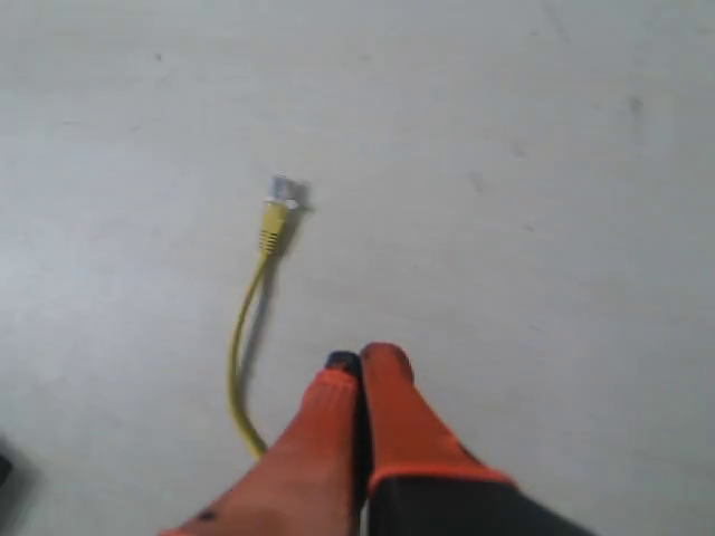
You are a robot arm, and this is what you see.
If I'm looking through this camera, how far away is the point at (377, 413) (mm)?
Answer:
About 88 mm.
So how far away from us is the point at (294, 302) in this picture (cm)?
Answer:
About 27.1 cm.
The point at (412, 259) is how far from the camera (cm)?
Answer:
About 26.5 cm.
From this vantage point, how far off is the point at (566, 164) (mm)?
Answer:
About 261 mm.
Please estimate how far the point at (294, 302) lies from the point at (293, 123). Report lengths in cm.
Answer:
About 9.4 cm.
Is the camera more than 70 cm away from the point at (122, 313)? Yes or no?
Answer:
No.
